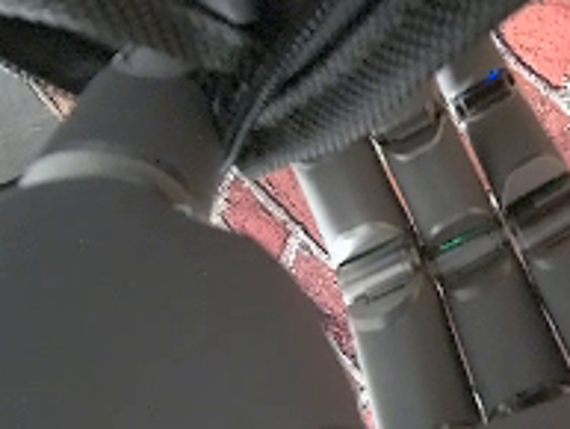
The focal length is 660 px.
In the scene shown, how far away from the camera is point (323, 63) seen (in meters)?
0.083

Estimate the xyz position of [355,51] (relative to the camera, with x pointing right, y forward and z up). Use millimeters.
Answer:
(9, 81, 18)

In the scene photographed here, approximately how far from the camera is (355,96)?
0.285 feet

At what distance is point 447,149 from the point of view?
126mm

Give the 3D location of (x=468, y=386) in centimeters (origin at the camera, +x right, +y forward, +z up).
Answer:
(3.1, 10.5, -2.6)

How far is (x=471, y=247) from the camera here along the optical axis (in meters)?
0.115

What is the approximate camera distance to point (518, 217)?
0.378ft

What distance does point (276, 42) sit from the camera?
0.082 metres

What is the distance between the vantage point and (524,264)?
11.3cm

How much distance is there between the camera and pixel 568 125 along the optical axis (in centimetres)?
45.6

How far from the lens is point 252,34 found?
8.3 centimetres
